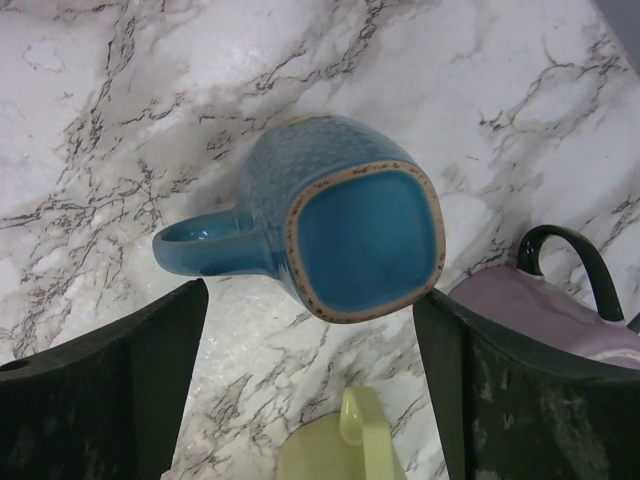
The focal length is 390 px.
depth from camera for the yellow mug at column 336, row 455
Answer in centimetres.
Maybe 22.9 centimetres.
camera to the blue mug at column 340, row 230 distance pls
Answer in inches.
Maybe 4.7 inches.
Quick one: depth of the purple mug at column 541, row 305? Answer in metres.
Somewhere near 0.210 metres.
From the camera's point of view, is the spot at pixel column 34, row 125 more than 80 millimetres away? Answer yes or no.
Yes
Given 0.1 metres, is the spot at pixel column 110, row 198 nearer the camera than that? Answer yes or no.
No
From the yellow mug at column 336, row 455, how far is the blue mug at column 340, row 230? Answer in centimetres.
Straight line: 16.9 centimetres.
